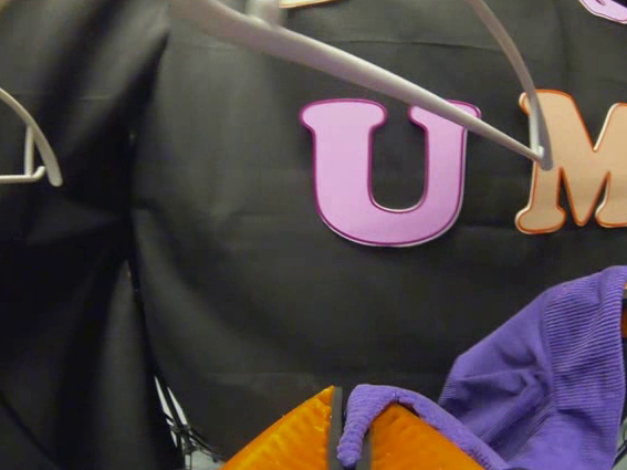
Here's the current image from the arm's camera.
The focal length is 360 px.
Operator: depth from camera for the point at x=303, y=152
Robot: I'd say 0.593 m.
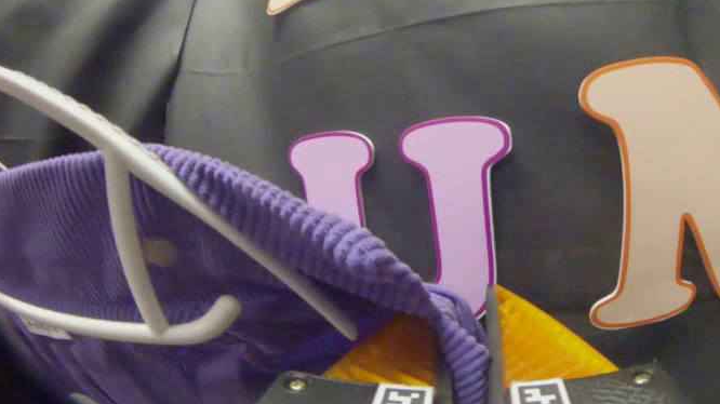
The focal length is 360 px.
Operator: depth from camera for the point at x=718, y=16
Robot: I'd say 0.159 m.
